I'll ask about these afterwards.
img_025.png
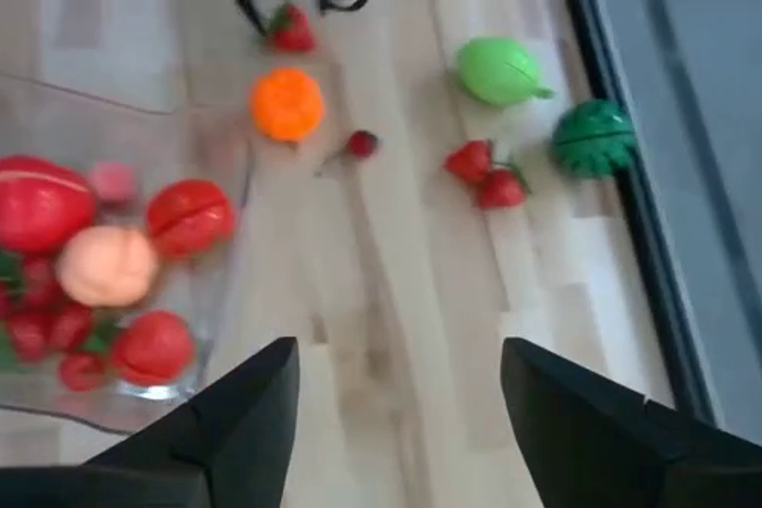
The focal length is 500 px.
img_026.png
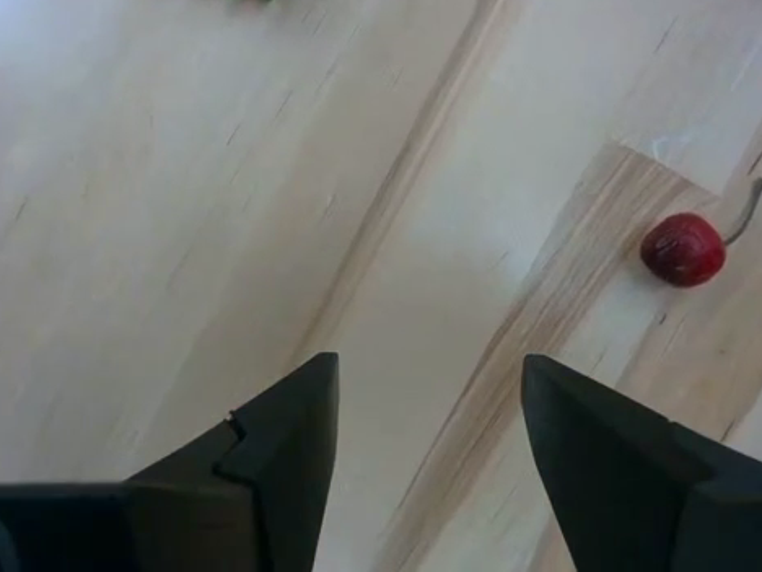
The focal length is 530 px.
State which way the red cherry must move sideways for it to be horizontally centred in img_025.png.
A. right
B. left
A

